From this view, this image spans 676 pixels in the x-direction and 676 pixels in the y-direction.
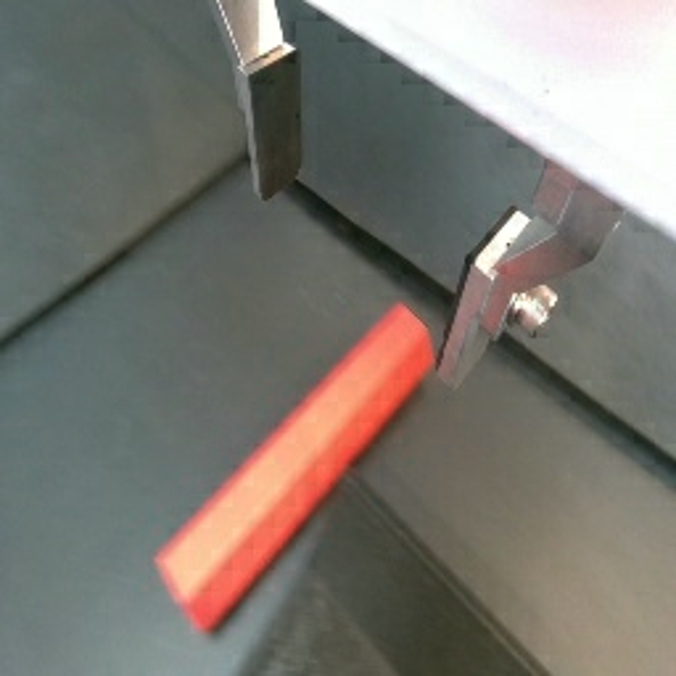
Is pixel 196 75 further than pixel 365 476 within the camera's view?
Yes

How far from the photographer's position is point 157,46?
29.4 cm

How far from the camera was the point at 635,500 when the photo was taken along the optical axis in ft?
0.678

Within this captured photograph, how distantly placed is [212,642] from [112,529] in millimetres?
67

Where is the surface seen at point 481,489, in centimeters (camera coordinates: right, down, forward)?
(7.7, 5.7, 21.0)

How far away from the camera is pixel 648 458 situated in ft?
0.712

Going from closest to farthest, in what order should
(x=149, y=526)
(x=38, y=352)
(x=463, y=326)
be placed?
(x=463, y=326), (x=149, y=526), (x=38, y=352)

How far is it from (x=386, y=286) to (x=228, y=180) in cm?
14.7

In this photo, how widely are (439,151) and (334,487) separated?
0.170m

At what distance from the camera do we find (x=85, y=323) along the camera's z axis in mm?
262

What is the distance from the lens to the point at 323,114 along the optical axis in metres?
0.304

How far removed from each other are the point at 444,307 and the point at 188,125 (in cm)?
21.2

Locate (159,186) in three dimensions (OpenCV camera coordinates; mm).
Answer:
(-123, -84, 297)

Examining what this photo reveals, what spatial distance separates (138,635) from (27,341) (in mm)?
161

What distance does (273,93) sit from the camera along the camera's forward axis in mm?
158

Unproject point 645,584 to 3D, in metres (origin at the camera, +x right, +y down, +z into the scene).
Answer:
(0.145, 0.084, 0.188)

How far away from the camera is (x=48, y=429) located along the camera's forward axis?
22.7 cm

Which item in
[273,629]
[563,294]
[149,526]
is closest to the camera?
[273,629]

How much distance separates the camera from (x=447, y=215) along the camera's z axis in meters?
0.260

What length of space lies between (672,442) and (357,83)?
0.811 ft

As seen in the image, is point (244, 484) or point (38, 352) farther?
point (38, 352)

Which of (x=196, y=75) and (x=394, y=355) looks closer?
(x=394, y=355)

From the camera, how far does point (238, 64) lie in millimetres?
148
